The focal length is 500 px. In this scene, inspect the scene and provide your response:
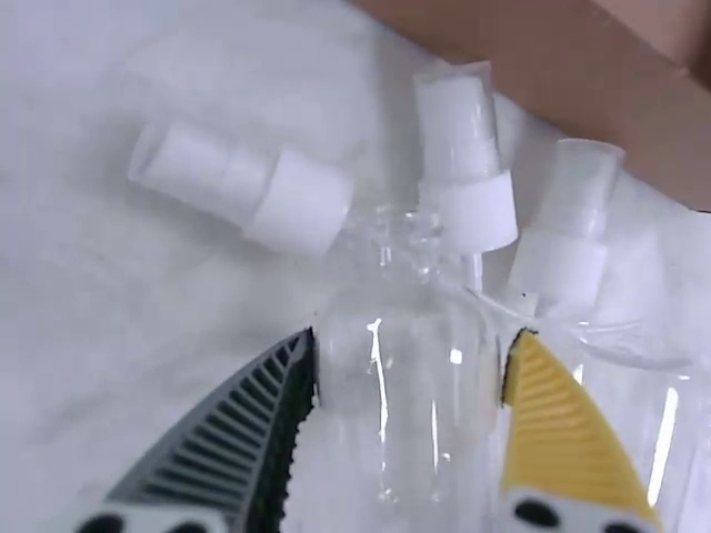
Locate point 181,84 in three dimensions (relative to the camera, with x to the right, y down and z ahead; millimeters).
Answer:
(-48, -50, 138)

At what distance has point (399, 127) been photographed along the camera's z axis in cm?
15.4

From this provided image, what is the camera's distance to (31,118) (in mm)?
127

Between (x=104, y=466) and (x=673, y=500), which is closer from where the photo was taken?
(x=104, y=466)

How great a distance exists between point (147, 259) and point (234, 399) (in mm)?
56

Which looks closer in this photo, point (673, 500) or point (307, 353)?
point (307, 353)

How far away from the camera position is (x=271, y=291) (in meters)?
0.144

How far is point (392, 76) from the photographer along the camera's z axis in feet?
0.501

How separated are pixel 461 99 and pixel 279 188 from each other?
0.056 meters

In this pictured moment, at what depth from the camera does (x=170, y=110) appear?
0.451ft

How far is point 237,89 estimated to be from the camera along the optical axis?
0.467 feet

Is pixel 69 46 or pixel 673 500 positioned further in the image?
pixel 673 500

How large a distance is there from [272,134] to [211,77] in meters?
0.023

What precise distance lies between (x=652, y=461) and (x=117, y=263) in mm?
197

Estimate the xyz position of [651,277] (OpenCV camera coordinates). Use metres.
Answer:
(0.100, 0.004, 0.171)

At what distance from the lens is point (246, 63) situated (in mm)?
142

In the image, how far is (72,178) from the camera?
0.130 meters
